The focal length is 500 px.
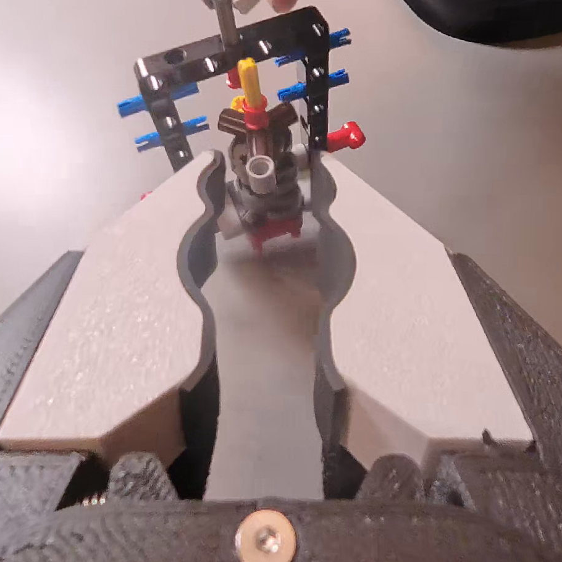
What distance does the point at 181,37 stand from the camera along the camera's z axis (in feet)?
0.88

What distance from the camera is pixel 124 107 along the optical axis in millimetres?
134

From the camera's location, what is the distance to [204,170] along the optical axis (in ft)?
0.38

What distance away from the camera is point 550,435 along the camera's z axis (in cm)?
6.9

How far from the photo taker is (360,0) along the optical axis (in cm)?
28.2

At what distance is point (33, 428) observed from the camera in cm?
6.8

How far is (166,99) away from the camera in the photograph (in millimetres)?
130

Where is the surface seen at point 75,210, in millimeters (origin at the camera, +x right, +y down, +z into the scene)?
(-94, -35, 222)

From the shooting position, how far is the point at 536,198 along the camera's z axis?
227 millimetres

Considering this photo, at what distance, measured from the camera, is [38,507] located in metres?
0.06

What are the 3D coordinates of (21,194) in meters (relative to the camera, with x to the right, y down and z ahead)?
(-0.121, -0.043, 0.225)
